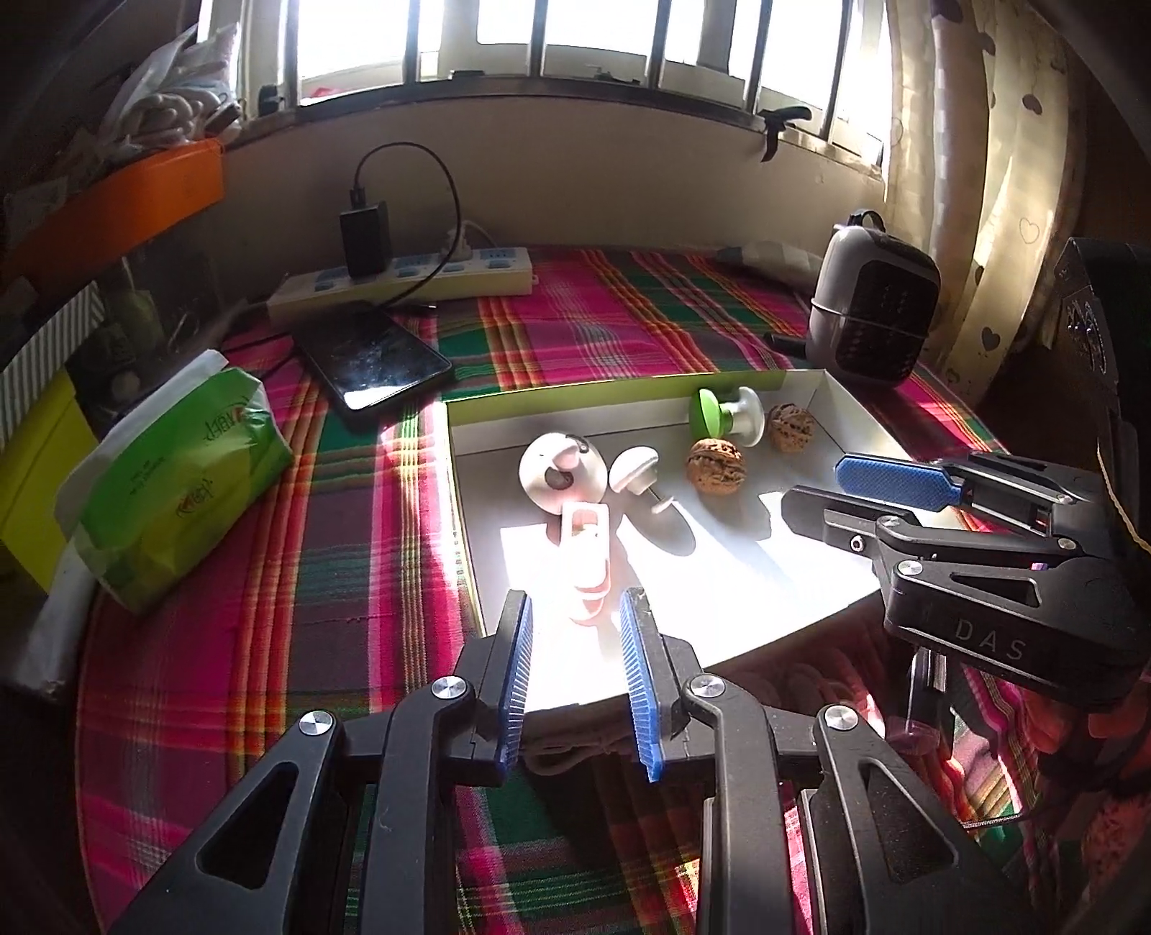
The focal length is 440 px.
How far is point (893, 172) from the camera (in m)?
0.353
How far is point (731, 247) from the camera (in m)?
0.481
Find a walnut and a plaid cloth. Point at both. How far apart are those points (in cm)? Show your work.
Walnut: at (717, 469), depth ≈ 20.3 cm
Plaid cloth: at (329, 598), depth ≈ 16.4 cm
Difference across the image ≈ 18.0 cm
Depth difference = 20.3 − 16.4 = 3.9 cm
Total distance = √(difference across the image² + depth difference²) = √(18.0² + 3.9²) = 18.4 cm
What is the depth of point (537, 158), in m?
0.397
